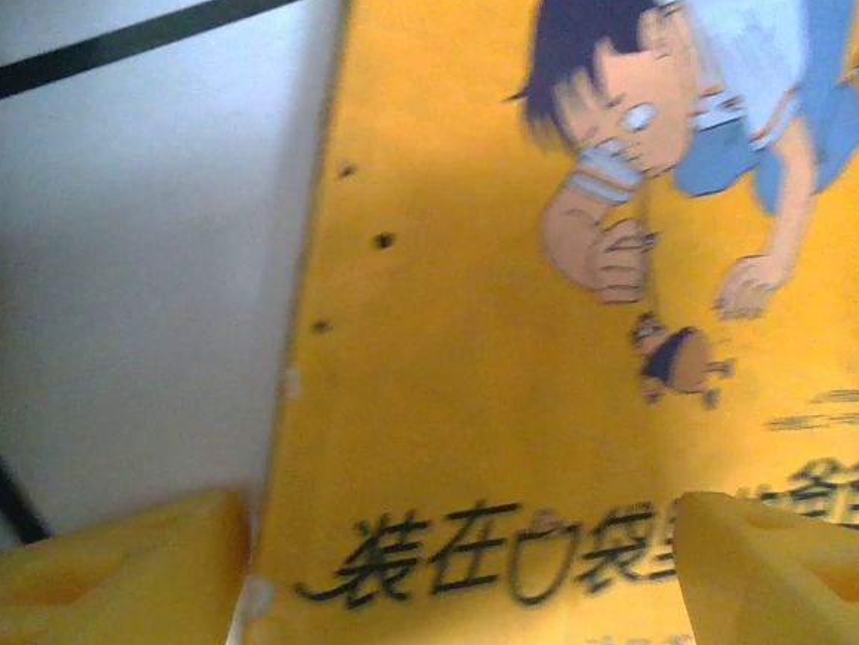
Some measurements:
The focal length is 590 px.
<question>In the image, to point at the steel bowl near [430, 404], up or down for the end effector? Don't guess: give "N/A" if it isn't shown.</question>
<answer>N/A</answer>
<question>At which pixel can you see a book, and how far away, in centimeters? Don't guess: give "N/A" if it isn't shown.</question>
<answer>[570, 318], 10 cm</answer>
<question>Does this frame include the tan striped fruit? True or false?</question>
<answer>false</answer>
